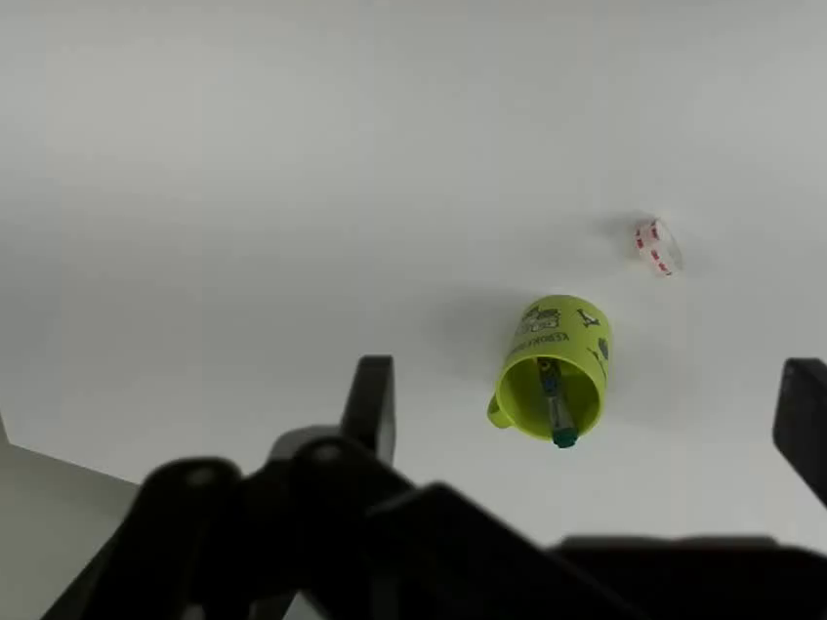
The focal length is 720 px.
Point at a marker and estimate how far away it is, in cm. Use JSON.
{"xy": [550, 389], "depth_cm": 59.1}
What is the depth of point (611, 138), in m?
0.544
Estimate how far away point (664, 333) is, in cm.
61.9
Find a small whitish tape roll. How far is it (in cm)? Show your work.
Location: (653, 239)
Edge pixels: (641, 221), (672, 273)
Size in pixels = √((672 - 641)² + (273 - 221)²) = 61 px
Physical size ≈ 4.7 cm
Distance = focal length × physical size / size in pixels = 720 × 4.7 / 61 = 55.5 cm
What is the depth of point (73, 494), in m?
1.172
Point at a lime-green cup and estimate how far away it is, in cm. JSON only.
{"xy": [562, 332], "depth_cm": 57.0}
